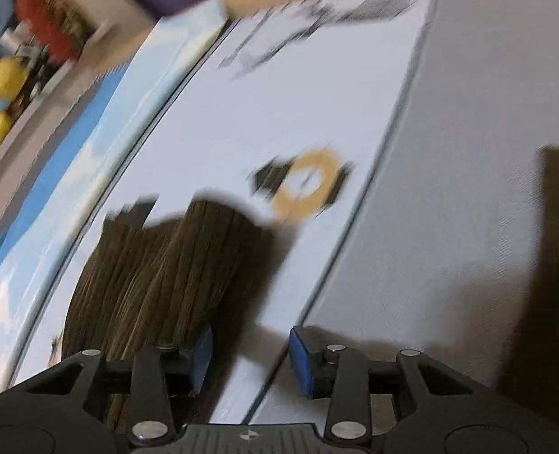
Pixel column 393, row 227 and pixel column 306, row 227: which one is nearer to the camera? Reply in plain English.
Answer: In the depth comparison of pixel column 393, row 227 and pixel column 306, row 227, the closer one is pixel column 393, row 227.
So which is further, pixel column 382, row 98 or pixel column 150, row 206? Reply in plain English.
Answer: Between pixel column 382, row 98 and pixel column 150, row 206, the greater distance from the camera belongs to pixel column 150, row 206.
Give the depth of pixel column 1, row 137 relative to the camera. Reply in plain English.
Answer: The depth at pixel column 1, row 137 is 30.7 inches.
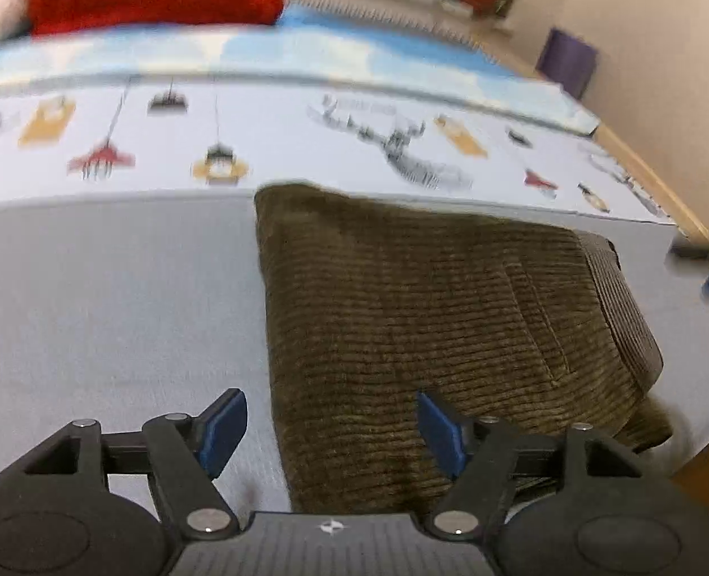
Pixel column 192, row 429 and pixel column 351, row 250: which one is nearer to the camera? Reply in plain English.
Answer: In the depth comparison of pixel column 192, row 429 and pixel column 351, row 250, the closer one is pixel column 192, row 429.
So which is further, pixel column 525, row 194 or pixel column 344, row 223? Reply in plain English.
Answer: Between pixel column 525, row 194 and pixel column 344, row 223, the greater distance from the camera belongs to pixel column 525, row 194.
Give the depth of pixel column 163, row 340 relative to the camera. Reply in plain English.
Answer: The depth at pixel column 163, row 340 is 10.1 inches.
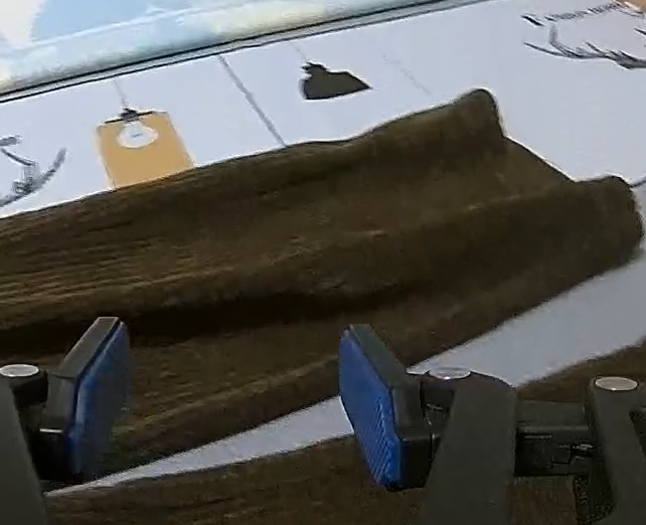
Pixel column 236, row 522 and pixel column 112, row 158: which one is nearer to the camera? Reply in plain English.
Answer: In the depth comparison of pixel column 236, row 522 and pixel column 112, row 158, the closer one is pixel column 236, row 522.
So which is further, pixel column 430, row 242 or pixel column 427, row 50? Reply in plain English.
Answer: Between pixel column 430, row 242 and pixel column 427, row 50, the greater distance from the camera belongs to pixel column 427, row 50.
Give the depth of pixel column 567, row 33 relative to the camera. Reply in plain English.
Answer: The depth at pixel column 567, row 33 is 26.2 inches.
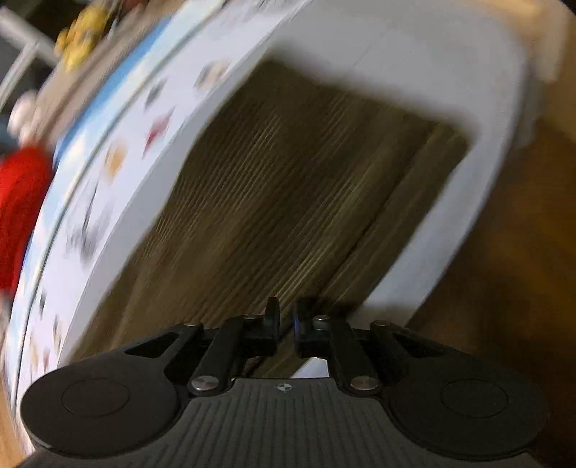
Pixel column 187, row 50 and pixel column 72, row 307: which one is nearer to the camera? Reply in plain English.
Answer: In the depth comparison of pixel column 187, row 50 and pixel column 72, row 307, the closer one is pixel column 72, row 307.
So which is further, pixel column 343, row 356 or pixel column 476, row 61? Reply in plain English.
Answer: Between pixel column 343, row 356 and pixel column 476, row 61, the greater distance from the camera belongs to pixel column 476, row 61.
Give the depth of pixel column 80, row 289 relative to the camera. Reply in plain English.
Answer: The depth at pixel column 80, row 289 is 14.6 inches.
